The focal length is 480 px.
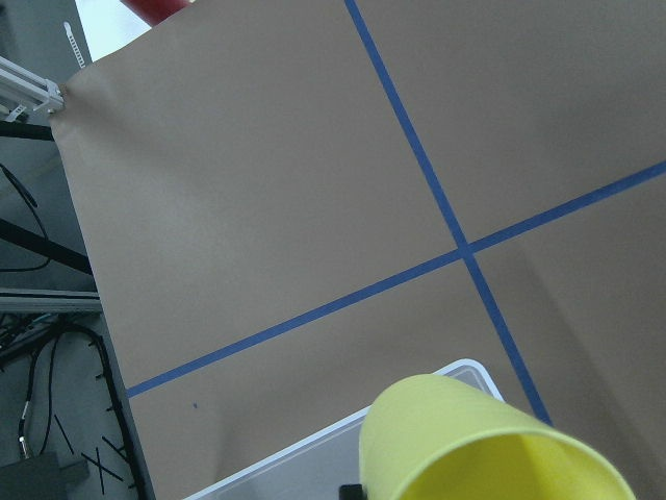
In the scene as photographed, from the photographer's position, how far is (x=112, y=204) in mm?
512

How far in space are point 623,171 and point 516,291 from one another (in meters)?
0.122

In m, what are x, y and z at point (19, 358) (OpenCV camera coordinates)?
(-0.946, 0.319, 1.451)

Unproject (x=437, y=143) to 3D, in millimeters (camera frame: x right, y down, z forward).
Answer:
(89, -94, 415)

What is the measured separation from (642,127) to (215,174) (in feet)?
1.212

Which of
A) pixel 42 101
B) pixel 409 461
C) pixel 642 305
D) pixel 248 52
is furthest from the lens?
pixel 42 101

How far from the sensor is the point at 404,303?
0.415 meters

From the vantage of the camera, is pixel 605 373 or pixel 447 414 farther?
pixel 605 373

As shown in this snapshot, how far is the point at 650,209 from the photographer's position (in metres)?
0.365

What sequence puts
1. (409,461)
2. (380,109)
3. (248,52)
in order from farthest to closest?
1. (248,52)
2. (380,109)
3. (409,461)

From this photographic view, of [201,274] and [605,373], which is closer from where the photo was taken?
[605,373]

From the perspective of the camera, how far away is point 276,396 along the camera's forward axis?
0.445m

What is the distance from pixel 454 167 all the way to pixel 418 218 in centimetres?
5.2

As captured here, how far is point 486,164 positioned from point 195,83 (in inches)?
11.72

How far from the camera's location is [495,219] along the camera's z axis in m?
0.398

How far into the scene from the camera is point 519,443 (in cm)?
19.3

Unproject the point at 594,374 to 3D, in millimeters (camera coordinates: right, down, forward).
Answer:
(199, 93, 369)

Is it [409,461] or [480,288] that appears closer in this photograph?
[409,461]

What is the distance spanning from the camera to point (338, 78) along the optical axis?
1.460 ft

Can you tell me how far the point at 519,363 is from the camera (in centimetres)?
38.5

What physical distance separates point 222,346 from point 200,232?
0.371ft

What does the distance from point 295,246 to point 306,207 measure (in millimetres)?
37

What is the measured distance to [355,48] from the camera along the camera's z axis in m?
0.442
